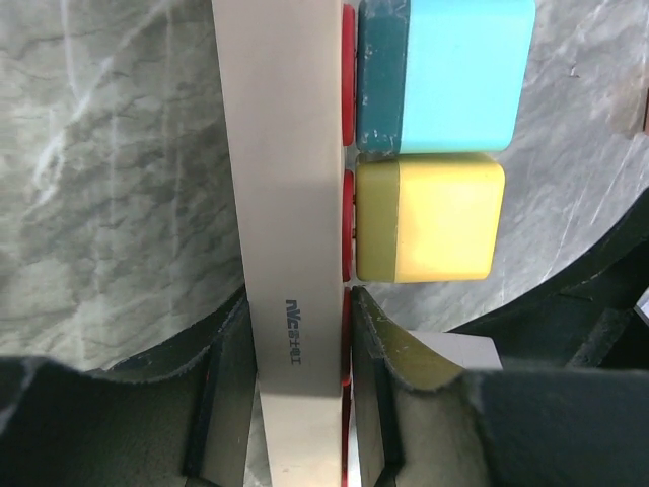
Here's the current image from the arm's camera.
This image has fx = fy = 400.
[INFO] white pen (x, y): Not in view.
